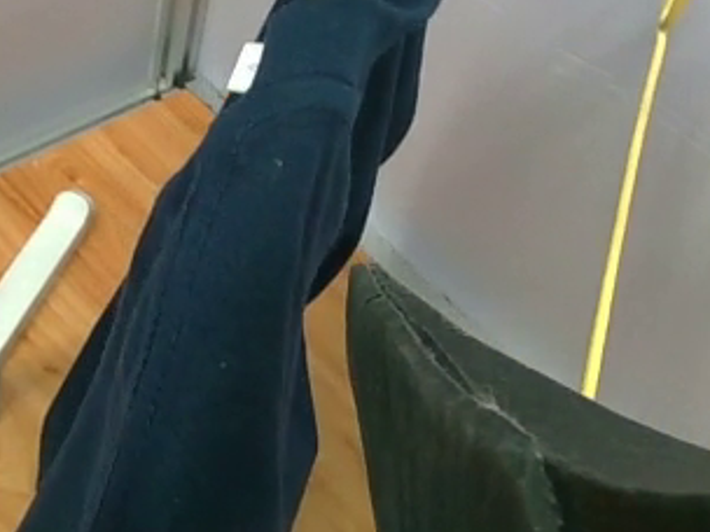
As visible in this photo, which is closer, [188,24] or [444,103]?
[444,103]

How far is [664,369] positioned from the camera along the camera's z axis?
0.66 metres

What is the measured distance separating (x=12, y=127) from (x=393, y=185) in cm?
33.4

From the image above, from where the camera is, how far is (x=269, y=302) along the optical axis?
6.53 inches

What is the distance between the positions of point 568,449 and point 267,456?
0.10 metres

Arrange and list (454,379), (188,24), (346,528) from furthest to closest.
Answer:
(188,24) > (346,528) > (454,379)

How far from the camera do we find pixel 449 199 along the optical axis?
0.72 m

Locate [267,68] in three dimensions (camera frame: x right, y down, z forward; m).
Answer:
(-0.017, -0.039, 0.177)

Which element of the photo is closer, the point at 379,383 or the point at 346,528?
the point at 379,383

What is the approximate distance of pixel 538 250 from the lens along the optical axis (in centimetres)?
68.4

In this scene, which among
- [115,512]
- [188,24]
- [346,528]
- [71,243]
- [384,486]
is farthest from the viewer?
[188,24]

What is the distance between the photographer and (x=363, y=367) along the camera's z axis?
138 millimetres

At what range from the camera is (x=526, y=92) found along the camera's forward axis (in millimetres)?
624

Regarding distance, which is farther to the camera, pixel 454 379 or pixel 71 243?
pixel 71 243

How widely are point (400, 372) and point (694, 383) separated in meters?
0.58

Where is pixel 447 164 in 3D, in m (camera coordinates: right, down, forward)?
(0.068, -0.078, 0.704)

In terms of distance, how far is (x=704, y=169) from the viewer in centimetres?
56.8

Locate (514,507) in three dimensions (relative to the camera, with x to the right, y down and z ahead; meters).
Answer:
(0.012, 0.019, 0.076)

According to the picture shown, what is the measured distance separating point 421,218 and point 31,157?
327mm

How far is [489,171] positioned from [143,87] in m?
0.37

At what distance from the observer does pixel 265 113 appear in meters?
0.17

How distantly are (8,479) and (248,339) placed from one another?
0.47 meters

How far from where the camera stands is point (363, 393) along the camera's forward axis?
0.456 ft
